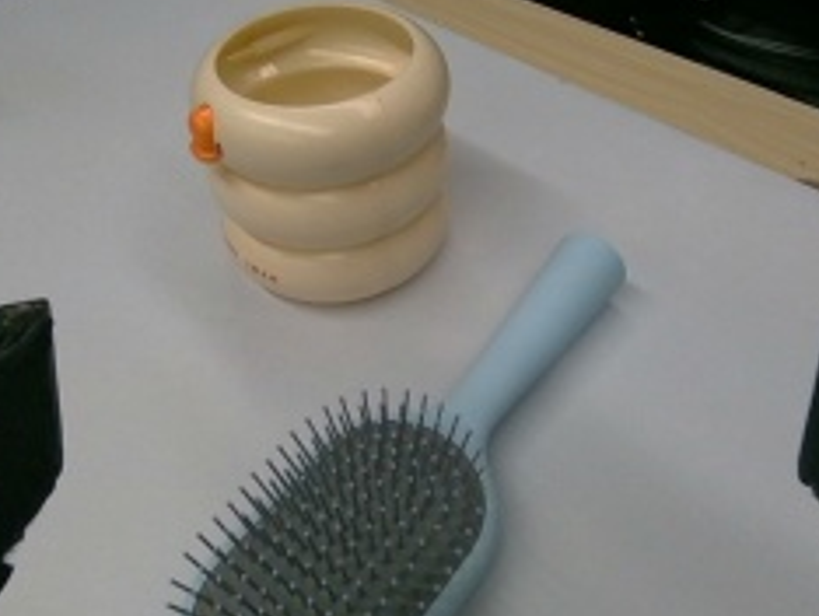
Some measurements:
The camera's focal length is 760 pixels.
Explaining to a person looking back at the camera: is the pale blue handle at x=582, y=274 on their left or right relative to the small orange knob at x=208, y=152?
left

Of the right or left border of the picture, which does the pale blue handle at x=582, y=274 sit nearer to?
right

A gripper sweeps horizontally across the image from the left edge to the right edge. Which does it pass first, the small orange knob at x=208, y=152 or the hairbrush at x=341, y=572?
the small orange knob

